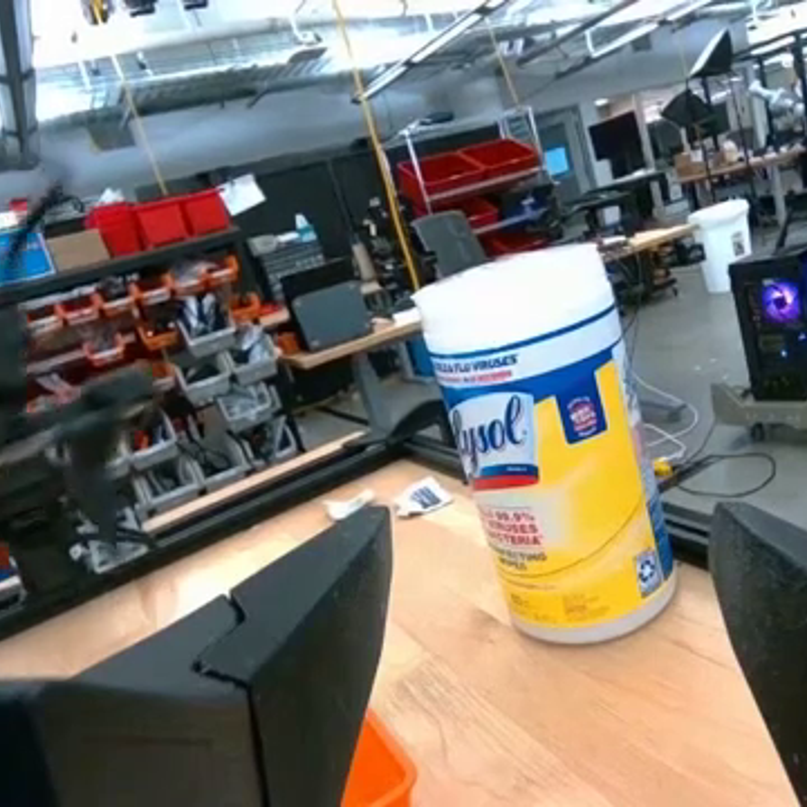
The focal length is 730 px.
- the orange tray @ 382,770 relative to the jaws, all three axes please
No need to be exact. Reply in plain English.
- To get to the orange tray @ 382,770: 0.05 metres to the left, 0.18 metres down and 0.12 metres forward.
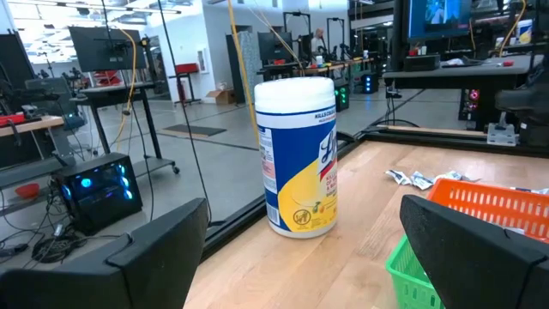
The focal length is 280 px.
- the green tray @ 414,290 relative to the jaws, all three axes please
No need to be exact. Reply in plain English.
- To get to the green tray @ 414,290: 0.11 metres to the right, 0.13 metres down and 0.08 metres forward.
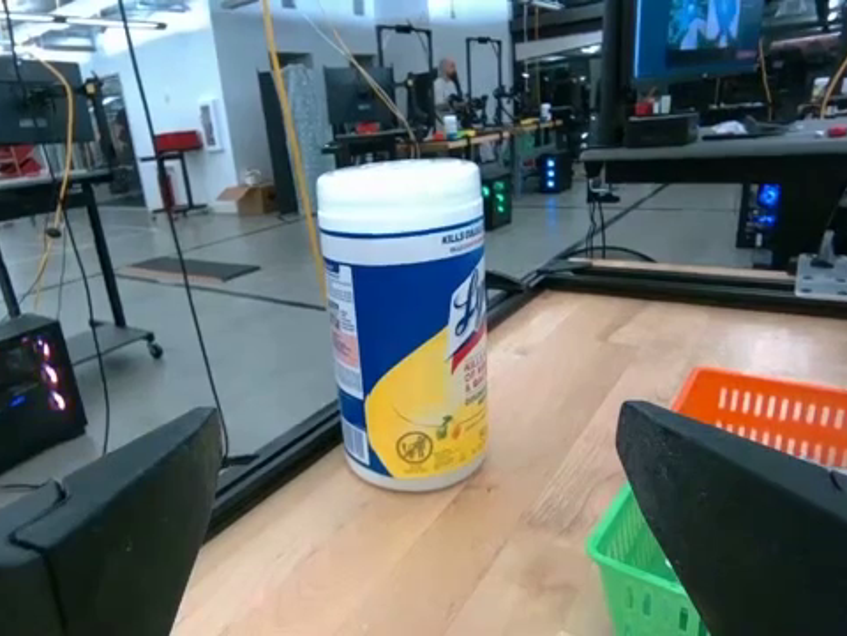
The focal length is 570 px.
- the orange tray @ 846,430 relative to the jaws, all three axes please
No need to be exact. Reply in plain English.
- To get to the orange tray @ 846,430: 0.29 metres to the right, 0.13 metres down and 0.22 metres forward.
